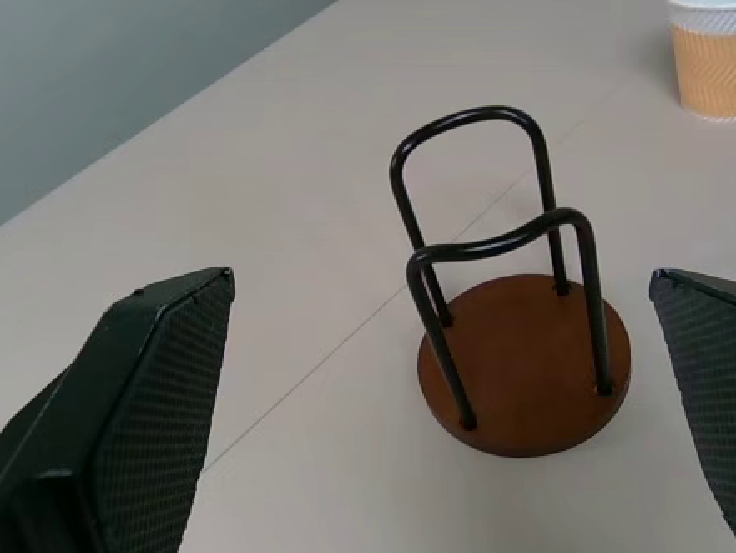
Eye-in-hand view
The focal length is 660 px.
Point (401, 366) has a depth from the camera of 35.6 cm.
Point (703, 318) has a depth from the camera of 9.0 cm.
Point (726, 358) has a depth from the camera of 8.4 cm.
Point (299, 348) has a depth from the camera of 39.2 cm.
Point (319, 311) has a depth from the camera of 40.8 cm.
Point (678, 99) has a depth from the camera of 43.4 cm.
